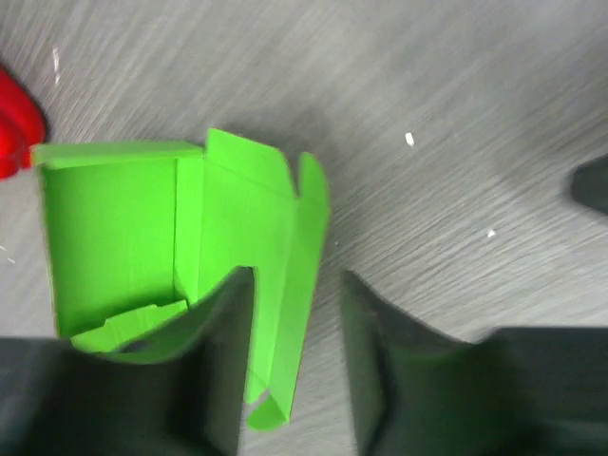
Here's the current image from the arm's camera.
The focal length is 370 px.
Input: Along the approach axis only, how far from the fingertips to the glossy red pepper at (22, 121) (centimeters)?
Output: 13.4 centimeters more.
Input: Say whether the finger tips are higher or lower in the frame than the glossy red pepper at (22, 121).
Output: The finger tips are lower in the frame.
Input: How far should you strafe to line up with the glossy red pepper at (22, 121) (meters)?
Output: Roughly 0.185 meters left for the glossy red pepper at (22, 121).
